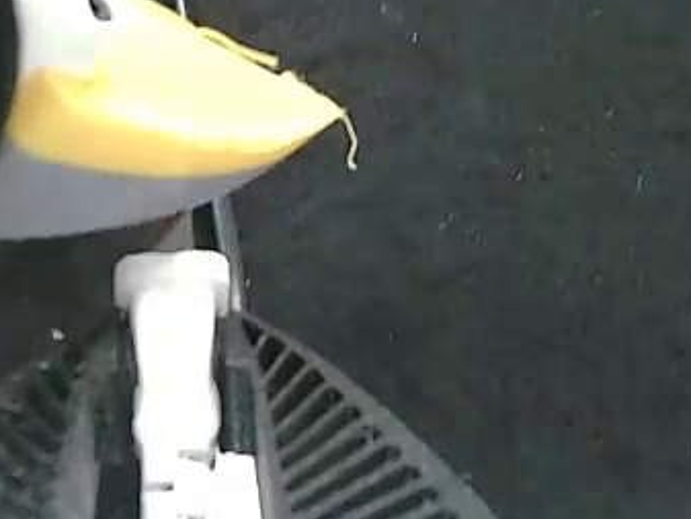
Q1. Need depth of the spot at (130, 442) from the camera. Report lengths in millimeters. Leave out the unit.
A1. 115

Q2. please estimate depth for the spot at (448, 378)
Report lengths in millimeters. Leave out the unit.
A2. 201

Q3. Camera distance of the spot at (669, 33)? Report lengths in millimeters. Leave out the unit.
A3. 247

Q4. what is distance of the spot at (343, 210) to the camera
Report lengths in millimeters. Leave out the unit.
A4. 206

